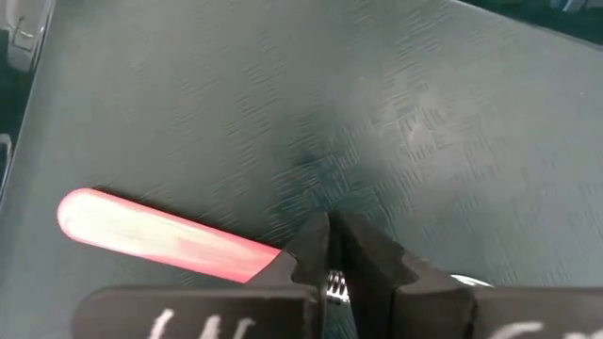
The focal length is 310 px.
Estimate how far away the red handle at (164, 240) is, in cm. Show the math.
True size ≈ 1.7 cm
Opposite edges: (158, 261), (173, 215)
Size in pixels = sqrt((173 - 158)^2 + (261 - 215)^2) = 48 px
Depth = focal length * true size / size in pixels = 310 * 1.7 / 48 = 11.0 cm
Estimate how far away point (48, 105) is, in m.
0.109
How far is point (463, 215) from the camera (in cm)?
10.6
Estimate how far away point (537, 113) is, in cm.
10.2
